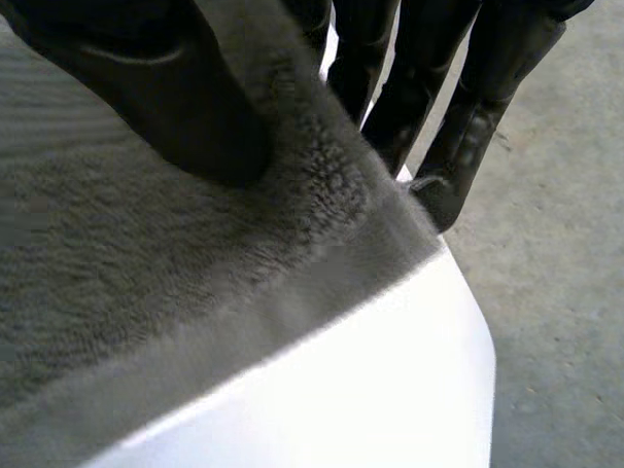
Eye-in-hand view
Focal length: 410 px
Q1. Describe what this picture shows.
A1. A black robot hand is at the corner of a grey towel lying on a white surface, with a grey floor visible beyond the edge.

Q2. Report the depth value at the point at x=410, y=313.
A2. About 35.4 centimetres.

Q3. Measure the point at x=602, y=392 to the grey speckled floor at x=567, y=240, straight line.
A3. About 20.3 centimetres.

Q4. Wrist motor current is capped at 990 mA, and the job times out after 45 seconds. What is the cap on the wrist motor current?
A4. The wrist motor current is capped at 990 mA.

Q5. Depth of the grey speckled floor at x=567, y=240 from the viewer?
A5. About 45.8 centimetres.

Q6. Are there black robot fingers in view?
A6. Yes, several black robot fingers are in view.

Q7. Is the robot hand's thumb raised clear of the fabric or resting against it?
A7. resting against it

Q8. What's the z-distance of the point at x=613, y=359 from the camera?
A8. About 48.1 centimetres.

